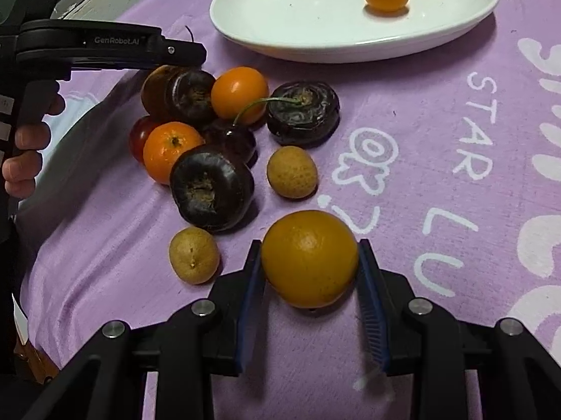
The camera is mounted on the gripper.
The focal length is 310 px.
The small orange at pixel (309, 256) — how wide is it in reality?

34 millimeters

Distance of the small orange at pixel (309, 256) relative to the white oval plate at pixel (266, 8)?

252 millimeters

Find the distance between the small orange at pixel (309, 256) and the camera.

99 millimeters

